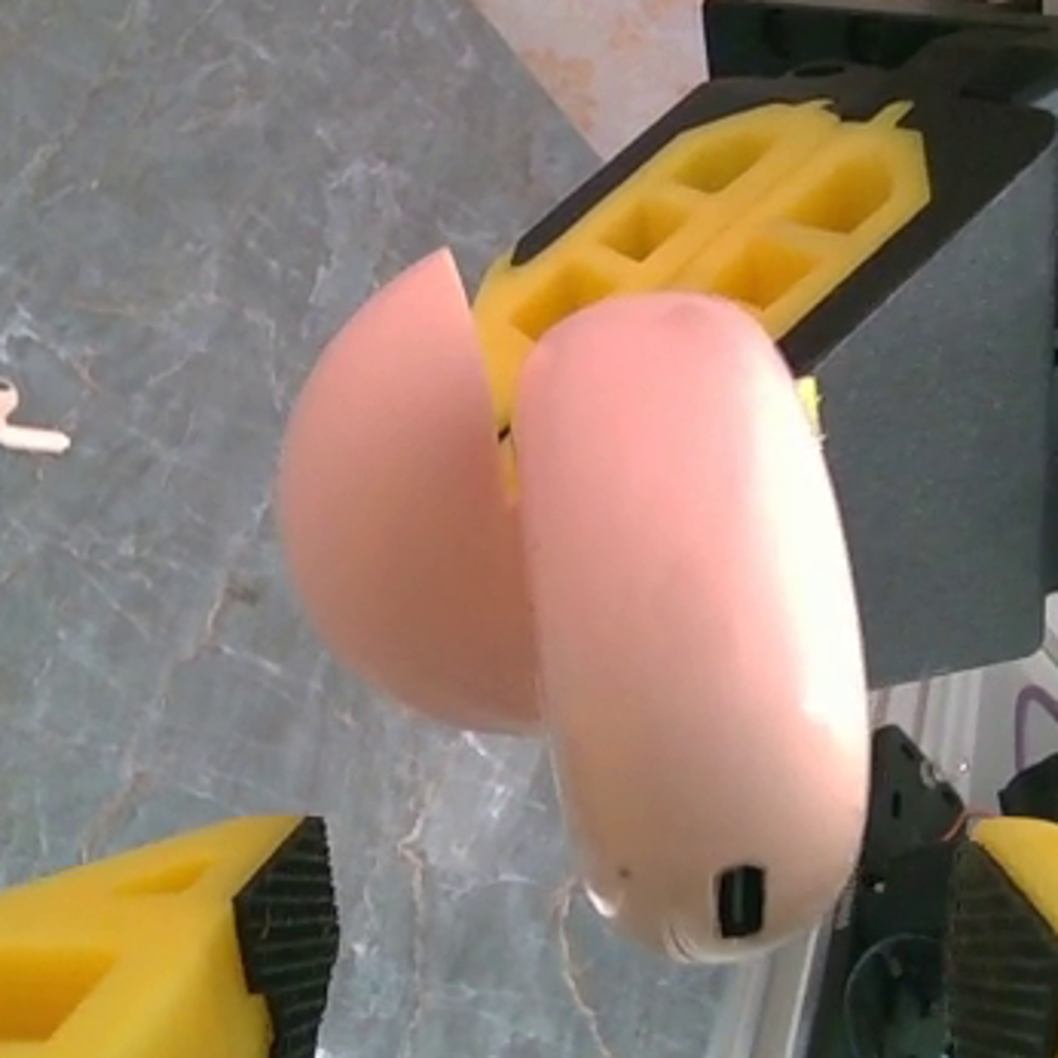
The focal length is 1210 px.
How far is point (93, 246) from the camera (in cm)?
38.2
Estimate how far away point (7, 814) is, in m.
0.291
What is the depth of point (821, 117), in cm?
12.8
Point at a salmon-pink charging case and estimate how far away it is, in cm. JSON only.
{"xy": [643, 600], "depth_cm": 7.0}
